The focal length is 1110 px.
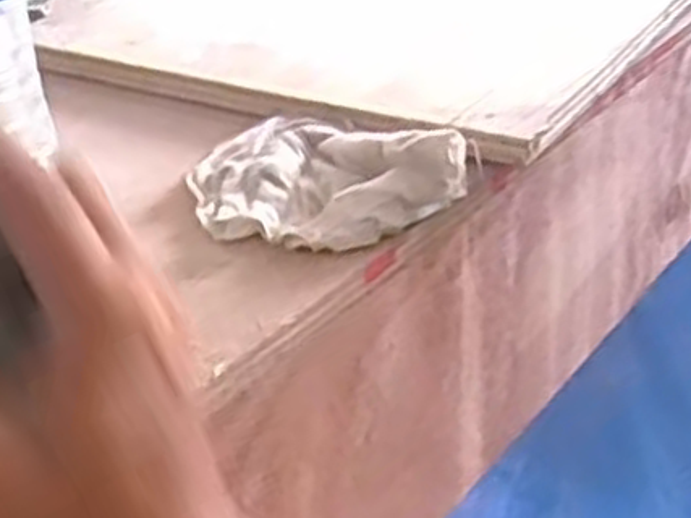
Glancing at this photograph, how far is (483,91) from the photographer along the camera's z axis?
26.47 inches

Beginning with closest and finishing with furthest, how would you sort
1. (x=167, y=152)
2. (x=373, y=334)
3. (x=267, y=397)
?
(x=267, y=397)
(x=373, y=334)
(x=167, y=152)

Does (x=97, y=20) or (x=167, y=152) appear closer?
(x=167, y=152)

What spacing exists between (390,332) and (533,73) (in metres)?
0.208

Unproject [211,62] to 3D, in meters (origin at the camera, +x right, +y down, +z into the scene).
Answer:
(-0.090, -0.134, 0.757)

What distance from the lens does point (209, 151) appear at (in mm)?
662

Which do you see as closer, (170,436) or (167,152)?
(170,436)

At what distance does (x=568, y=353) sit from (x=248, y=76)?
30.2 cm

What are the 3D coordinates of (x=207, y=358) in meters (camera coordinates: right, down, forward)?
(-0.059, 0.042, 0.498)

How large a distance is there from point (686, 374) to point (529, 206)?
38.17 inches

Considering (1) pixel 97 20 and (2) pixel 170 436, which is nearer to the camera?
(2) pixel 170 436

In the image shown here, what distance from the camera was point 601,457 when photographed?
1.448 m

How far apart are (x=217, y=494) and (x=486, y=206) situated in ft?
1.104

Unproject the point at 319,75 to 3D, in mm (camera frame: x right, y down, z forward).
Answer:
(-16, -120, 725)

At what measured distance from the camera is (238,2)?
83.7cm

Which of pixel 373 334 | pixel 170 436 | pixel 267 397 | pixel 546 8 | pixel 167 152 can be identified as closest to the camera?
pixel 170 436

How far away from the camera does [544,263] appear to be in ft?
2.395

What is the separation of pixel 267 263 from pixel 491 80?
0.213m

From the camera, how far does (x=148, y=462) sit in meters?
0.309

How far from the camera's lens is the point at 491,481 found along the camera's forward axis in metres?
1.399

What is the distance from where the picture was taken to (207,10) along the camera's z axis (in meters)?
0.826

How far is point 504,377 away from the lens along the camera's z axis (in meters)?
0.725

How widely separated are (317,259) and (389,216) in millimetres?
43
